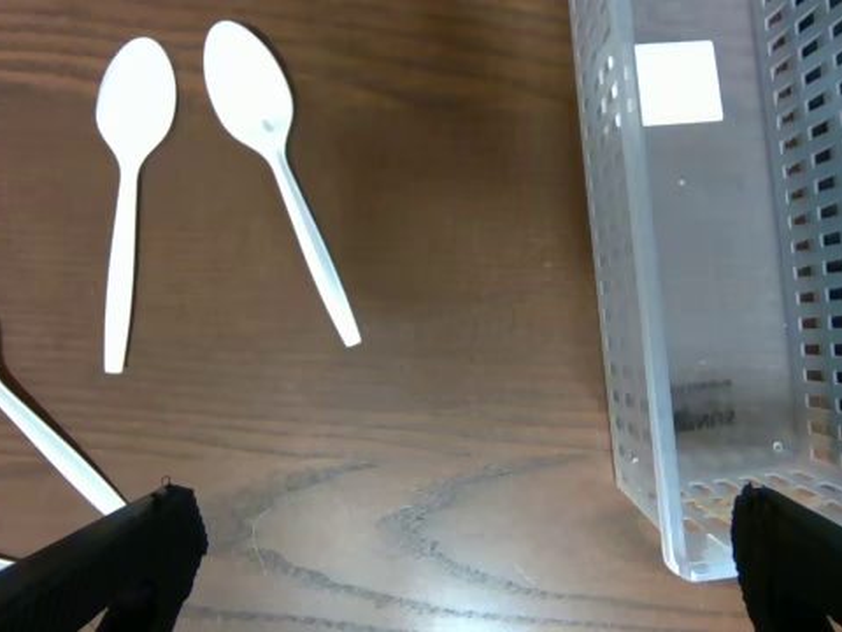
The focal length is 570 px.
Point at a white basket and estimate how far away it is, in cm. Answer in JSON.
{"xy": [790, 376], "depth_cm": 30.8}
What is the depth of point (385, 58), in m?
0.30
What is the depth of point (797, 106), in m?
0.29
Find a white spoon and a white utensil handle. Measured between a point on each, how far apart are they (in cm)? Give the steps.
White spoon: pixel (248, 85), depth ≈ 28.8 cm
White utensil handle: pixel (318, 257), depth ≈ 29.1 cm
Gap in the image plane ≈ 9.4 cm
Depth gap = 29.1 - 28.8 = 0.3 cm
Distance = √(gap in the image plane² + depth gap²) = √(9.4² + 0.3²) = 9.4 cm
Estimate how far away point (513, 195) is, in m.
0.30
